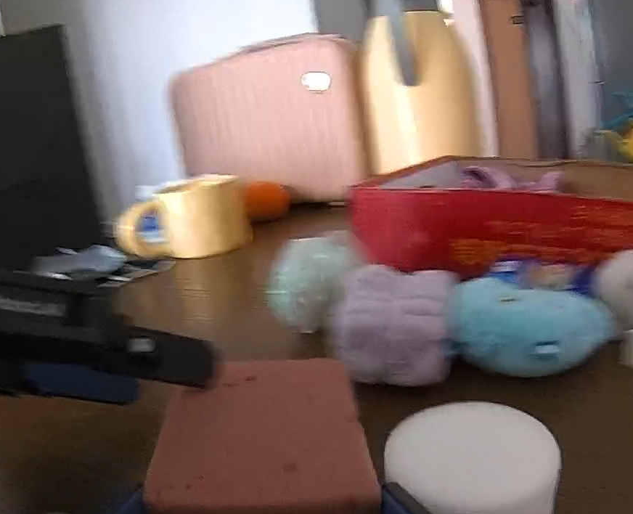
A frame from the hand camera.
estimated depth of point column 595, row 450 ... 19 cm
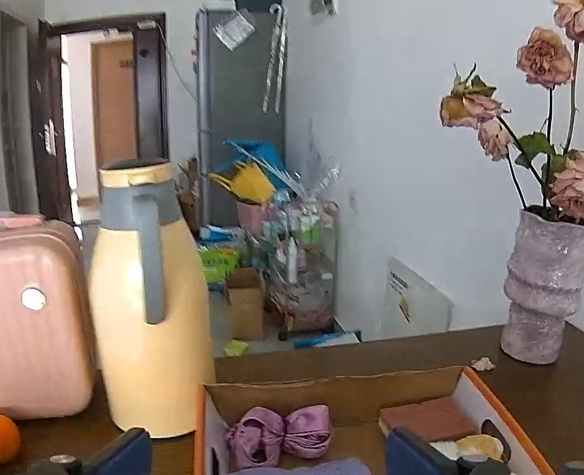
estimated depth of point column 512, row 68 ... 97 cm
